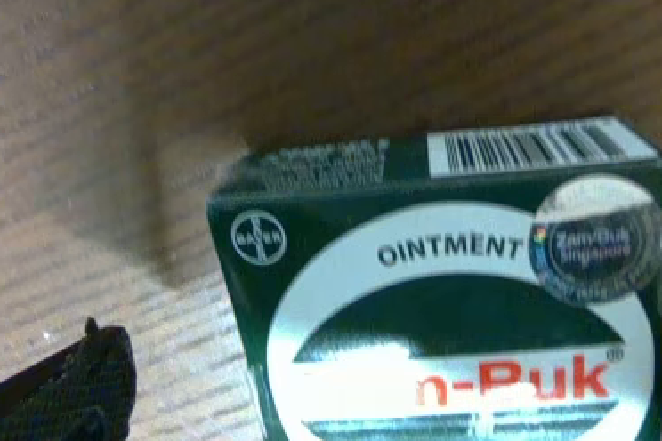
[INFO] hand-frame displacement to the green ointment box seen at (445, 258) (mm): right: 6, up: 28, back: 7
